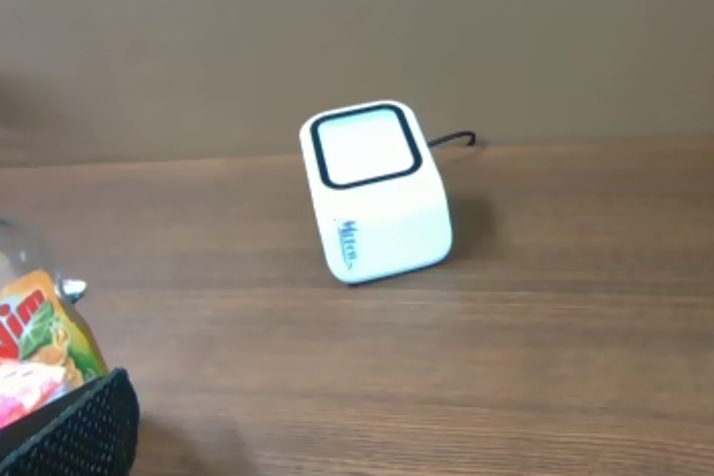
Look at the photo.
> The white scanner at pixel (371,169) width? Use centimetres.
8.6 centimetres
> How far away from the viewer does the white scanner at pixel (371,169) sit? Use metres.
0.460 metres
